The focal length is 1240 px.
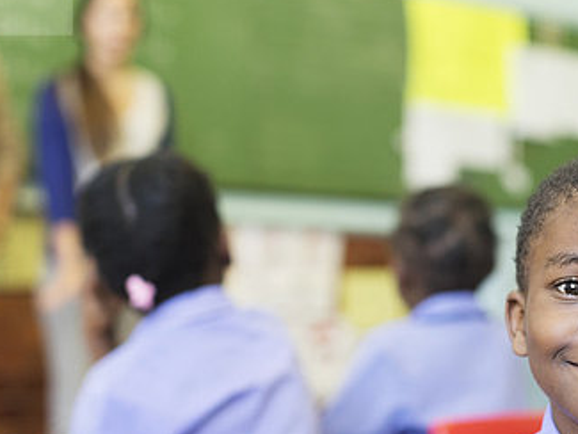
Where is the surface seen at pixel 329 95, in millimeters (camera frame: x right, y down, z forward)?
(176, -521, 5319)

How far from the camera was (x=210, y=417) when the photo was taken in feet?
6.02

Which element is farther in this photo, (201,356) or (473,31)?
(473,31)

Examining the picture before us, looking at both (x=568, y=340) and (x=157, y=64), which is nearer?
(x=568, y=340)

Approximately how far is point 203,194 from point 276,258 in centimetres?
312

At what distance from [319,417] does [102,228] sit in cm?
65

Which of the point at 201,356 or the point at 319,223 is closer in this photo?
the point at 201,356

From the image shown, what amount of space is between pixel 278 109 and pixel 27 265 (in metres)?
1.29

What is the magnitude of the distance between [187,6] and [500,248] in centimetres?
239

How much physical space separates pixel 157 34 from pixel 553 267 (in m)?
3.80

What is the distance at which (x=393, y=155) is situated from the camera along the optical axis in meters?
5.53

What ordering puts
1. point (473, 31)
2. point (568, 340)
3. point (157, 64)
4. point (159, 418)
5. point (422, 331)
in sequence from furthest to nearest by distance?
point (473, 31), point (157, 64), point (422, 331), point (159, 418), point (568, 340)

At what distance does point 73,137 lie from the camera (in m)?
4.33

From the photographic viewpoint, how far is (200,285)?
78.7 inches

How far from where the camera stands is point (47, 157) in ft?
14.1

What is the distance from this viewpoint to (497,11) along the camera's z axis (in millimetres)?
5846

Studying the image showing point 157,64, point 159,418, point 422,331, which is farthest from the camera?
point 157,64

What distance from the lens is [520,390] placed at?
8.08 ft

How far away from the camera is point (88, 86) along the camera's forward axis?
4.41 m

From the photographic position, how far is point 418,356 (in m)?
2.32

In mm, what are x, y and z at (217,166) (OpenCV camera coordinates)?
(-280, -200, 4915)

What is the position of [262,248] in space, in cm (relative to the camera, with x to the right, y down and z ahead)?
(-11, 13, 505)

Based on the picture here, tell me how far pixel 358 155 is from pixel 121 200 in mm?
3481
